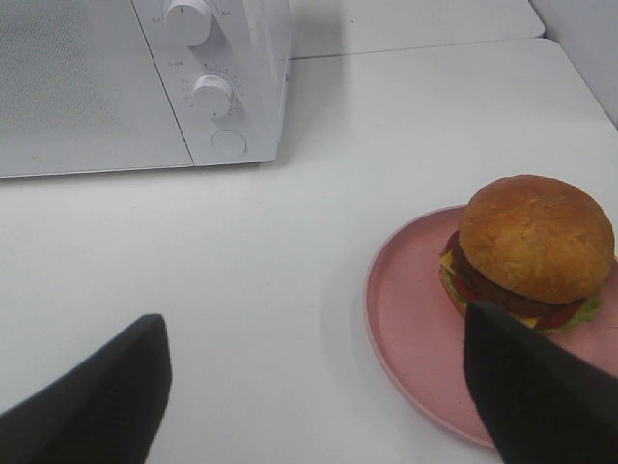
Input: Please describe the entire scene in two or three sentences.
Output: A burger with a browned bun rests on a pink plate at the right of a white surface. A light grey, boxy object with round knobs stands at the upper left. Two dark, blurred gripper fingers extend into view from the lower edge.
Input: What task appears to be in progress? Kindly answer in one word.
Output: Serving
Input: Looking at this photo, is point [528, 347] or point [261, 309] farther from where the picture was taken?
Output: point [261, 309]
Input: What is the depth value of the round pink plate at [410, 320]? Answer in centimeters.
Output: ~39.1 cm
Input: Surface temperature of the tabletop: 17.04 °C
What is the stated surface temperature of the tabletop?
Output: The surface temperature of the tabletop is 17.04 °C.
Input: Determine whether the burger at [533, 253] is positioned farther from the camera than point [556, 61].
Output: no
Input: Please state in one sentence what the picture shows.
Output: The picture shows a burger on a round pink plate, set on a white surface in front of a grey object with round knobs.
